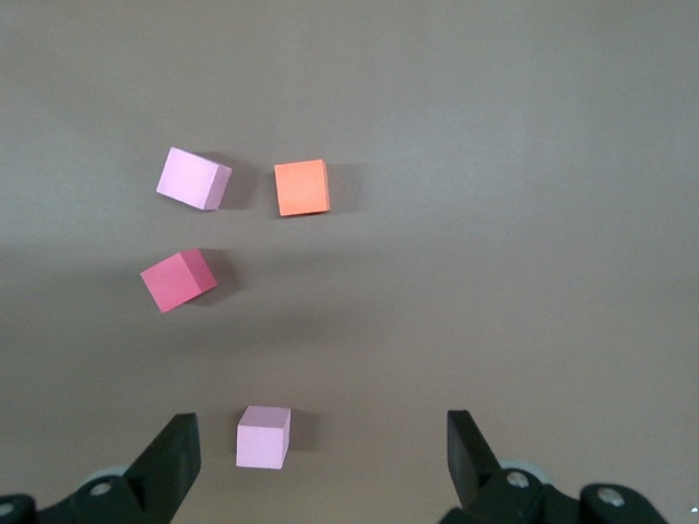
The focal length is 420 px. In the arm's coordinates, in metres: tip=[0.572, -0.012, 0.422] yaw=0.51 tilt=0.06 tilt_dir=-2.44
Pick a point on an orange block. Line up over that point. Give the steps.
Orange block: at (301, 180)
Where the gripper would land: (358, 267)
Offset right in the picture ≈ -0.066 m
Offset up in the picture ≈ 0.116 m
Picture right, in the arm's axes = (cos(yaw), sin(yaw)) = (cos(0.51), sin(0.51)) = (0.873, 0.488)
Picture up, in the arm's axes = (-sin(yaw), cos(yaw)) = (-0.488, 0.873)
Move = offset right × picture right + offset up × picture up = -0.066 × (0.873, 0.488) + 0.116 × (-0.488, 0.873) = (-0.114, 0.069) m
Goal = tip + move = (0.572, -0.012) + (-0.114, 0.069) = (0.458, 0.057) m
Length of the move = √((-0.114)² + 0.069²) = 0.133 m
Lined up already (within 0.02 m)? 0.133 ≥ 0.02, so no
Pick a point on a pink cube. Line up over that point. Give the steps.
Pink cube: at (194, 180)
Where the gripper would land: (358, 267)
Offset right in the picture ≈ -0.198 m
Offset up in the picture ≈ 0.118 m
Picture right, in the arm's axes = (cos(yaw), sin(yaw)) = (cos(0.51), sin(0.51)) = (0.873, 0.488)
Picture up, in the arm's axes = (-sin(yaw), cos(yaw)) = (-0.488, 0.873)
Move = offset right × picture right + offset up × picture up = -0.198 × (0.873, 0.488) + 0.118 × (-0.488, 0.873) = (-0.230, 0.006) m
Goal = tip + move = (0.572, -0.012) + (-0.230, 0.006) = (0.342, -0.006) m
Length of the move = √((-0.230)² + 0.006²) = 0.230 m
Lined up already (within 0.02 m)? 0.230 ≥ 0.02, so no
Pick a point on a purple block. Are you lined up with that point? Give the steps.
Purple block: at (263, 426)
Where the gripper would land: (358, 267)
Offset right in the picture ≈ -0.127 m
Offset up in the picture ≈ -0.209 m
Picture right, in the arm's axes = (cos(yaw), sin(yaw)) = (cos(0.51), sin(0.51)) = (0.873, 0.488)
Picture up, in the arm's axes = (-sin(yaw), cos(yaw)) = (-0.488, 0.873)
Move = offset right × picture right + offset up × picture up = -0.127 × (0.873, 0.488) + (-0.209) × (-0.488, 0.873) = (-0.009, -0.244) m
Goal = tip + move = (0.572, -0.012) + (-0.009, -0.244) = (0.563, -0.256) m
Length of the move = √((-0.009)² + (-0.244)²) = 0.244 m
Lined up (within 0.02 m)? 0.244 ≥ 0.02, so no
